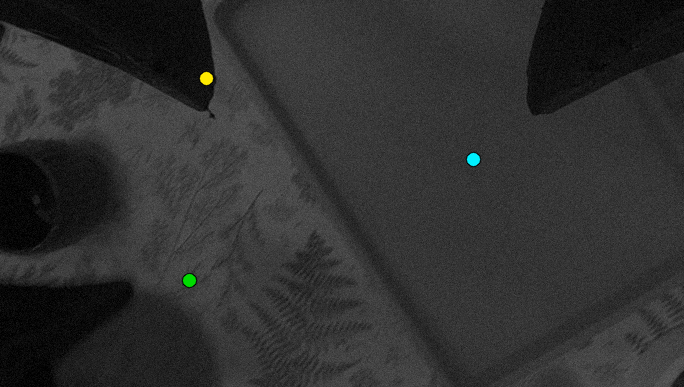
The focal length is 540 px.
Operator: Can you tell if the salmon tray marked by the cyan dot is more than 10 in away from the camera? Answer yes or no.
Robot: Yes
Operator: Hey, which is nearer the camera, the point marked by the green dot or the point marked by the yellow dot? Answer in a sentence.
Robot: Checking the point marked by the green dot against the point marked by the yellow dot, the one with less depth is the point marked by the yellow dot.
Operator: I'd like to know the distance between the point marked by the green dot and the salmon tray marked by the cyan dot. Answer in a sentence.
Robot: Going straight from the point marked by the green dot to the salmon tray marked by the cyan dot covers 9.7 in.
